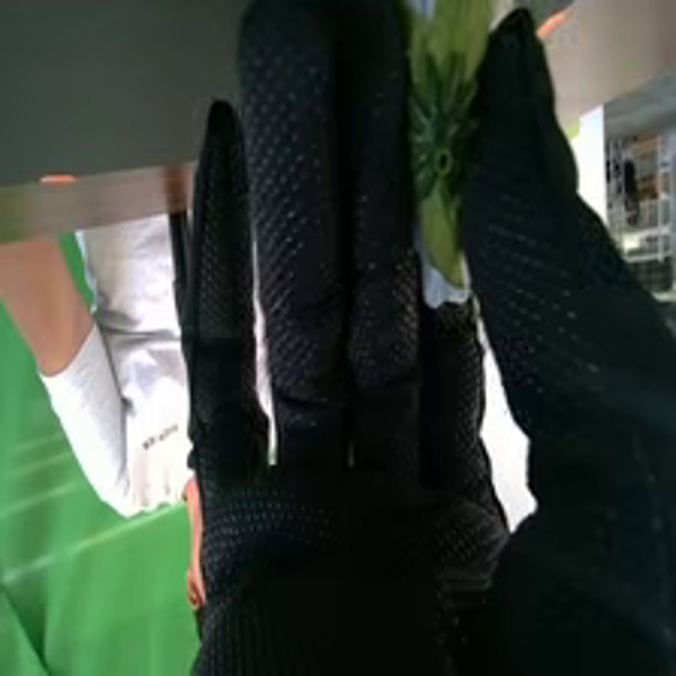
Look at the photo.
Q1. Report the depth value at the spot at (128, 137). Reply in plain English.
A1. The spot at (128, 137) lies at roughly 0.189 meters from the camera.

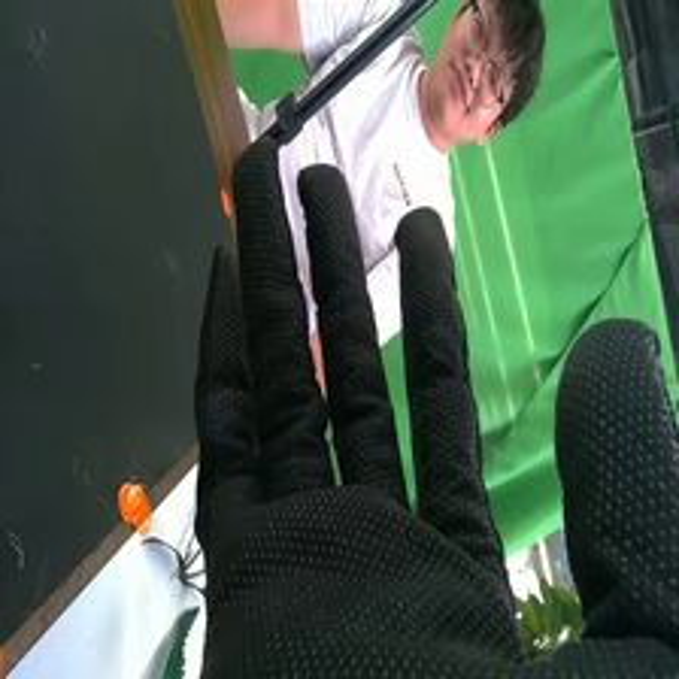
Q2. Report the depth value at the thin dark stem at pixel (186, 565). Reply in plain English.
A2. The thin dark stem at pixel (186, 565) lies at roughly 0.224 meters from the camera.

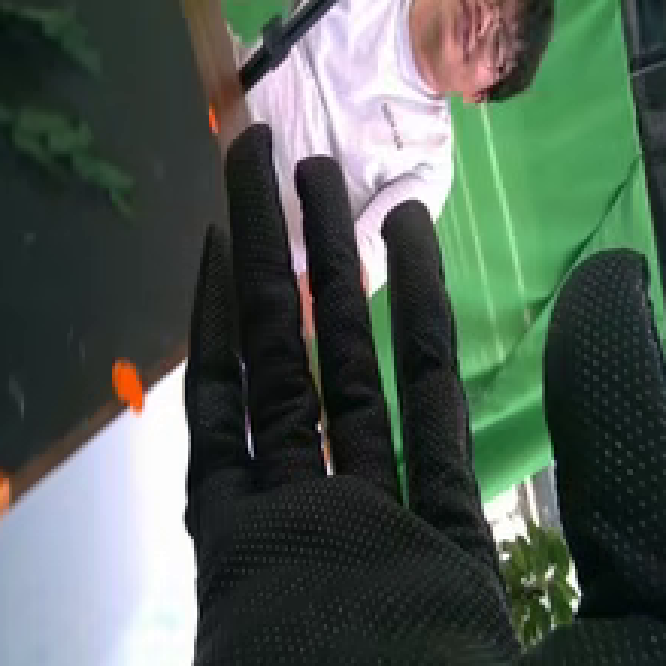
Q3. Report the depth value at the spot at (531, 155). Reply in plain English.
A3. The spot at (531, 155) lies at roughly 1.300 meters from the camera.

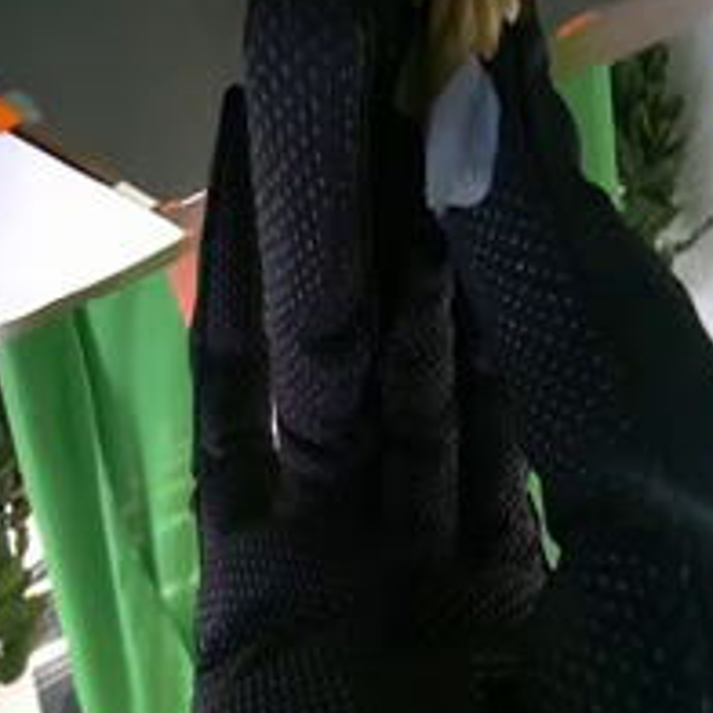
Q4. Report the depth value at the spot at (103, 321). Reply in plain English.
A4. The spot at (103, 321) lies at roughly 1.323 meters from the camera.

